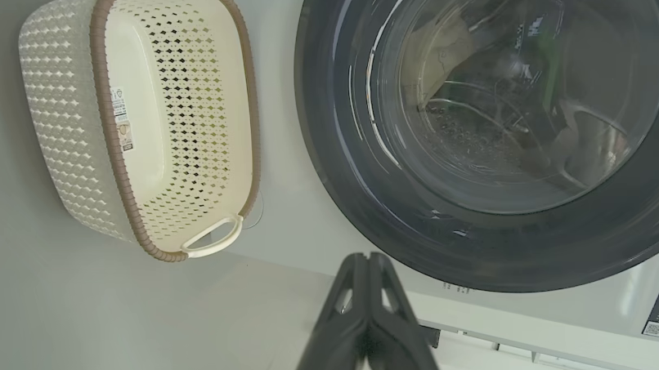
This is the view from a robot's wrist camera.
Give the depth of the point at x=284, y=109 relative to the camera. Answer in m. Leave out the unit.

0.526

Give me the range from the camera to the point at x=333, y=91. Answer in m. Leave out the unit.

0.481

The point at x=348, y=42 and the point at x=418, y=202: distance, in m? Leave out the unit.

0.214

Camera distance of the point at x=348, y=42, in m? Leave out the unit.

0.466

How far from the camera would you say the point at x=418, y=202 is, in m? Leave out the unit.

0.512

